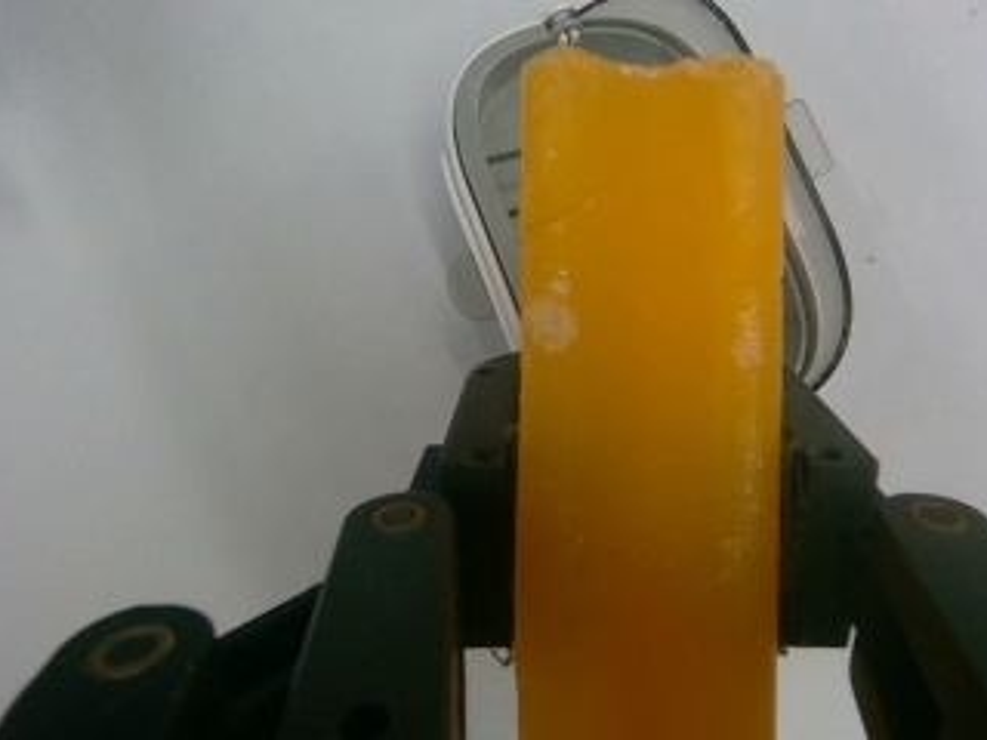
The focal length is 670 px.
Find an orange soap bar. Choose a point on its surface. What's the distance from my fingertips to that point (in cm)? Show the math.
Where the fingertips would meet: pixel (622, 408), depth ≈ 11.2 cm
Orange soap bar: pixel (655, 140), depth ≈ 7.1 cm
Ahead = object depth - fingertip depth = 7.1 - 11.2 = -4.1 cm
Right of the fingertips ≈ 0.0 cm
Down from the fingertips ≈ -3.1 cm
Distance = √(ahead² + right² + down²) = √((-4.1)² + 0.0² + (-3.1)²) = 5.1 cm
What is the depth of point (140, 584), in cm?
21.4
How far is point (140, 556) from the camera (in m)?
0.21
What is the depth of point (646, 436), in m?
0.07
